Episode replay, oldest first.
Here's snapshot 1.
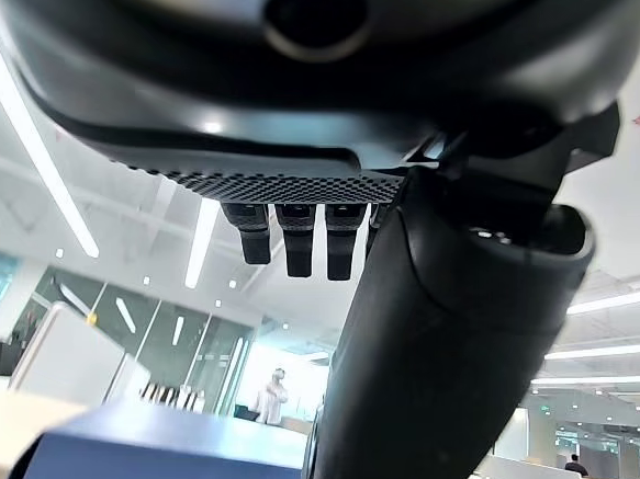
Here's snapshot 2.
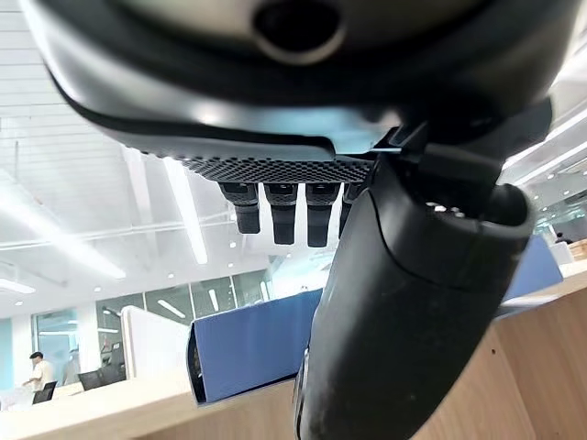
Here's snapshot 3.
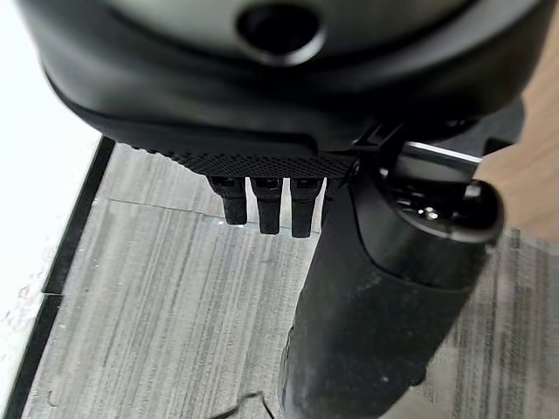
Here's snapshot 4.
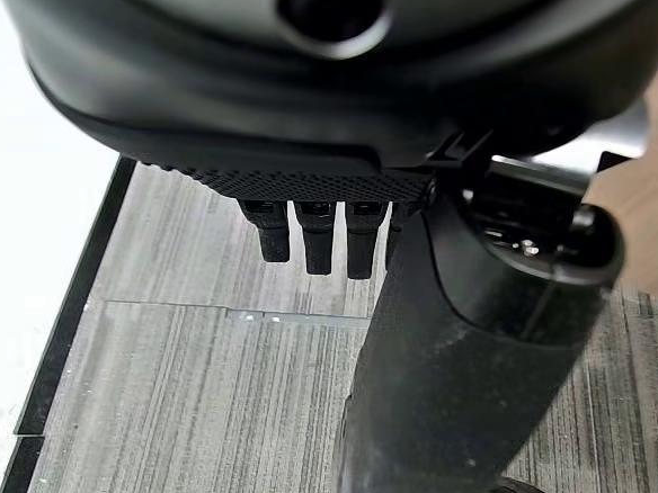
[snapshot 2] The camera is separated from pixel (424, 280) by 6.6 centimetres.
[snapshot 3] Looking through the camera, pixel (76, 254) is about 72.2 centimetres away.
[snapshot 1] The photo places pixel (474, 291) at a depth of 6.2 centimetres.
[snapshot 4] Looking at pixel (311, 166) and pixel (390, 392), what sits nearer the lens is pixel (311, 166).
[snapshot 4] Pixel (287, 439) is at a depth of 59.4 centimetres.
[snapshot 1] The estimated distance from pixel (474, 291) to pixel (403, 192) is 2.4 centimetres.
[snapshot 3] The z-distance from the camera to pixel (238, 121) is 6.1 centimetres.
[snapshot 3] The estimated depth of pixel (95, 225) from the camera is 73.6 centimetres.
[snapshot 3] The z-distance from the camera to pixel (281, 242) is 67.6 centimetres.
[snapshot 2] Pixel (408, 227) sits 6.4 centimetres from the camera.
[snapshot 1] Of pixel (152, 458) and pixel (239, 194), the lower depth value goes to pixel (239, 194).
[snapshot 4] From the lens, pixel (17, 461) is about 64.2 centimetres away.
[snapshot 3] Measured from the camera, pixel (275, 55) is 4.9 centimetres away.
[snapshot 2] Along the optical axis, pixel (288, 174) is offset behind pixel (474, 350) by 2.3 centimetres.
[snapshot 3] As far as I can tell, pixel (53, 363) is 66.6 centimetres from the camera.
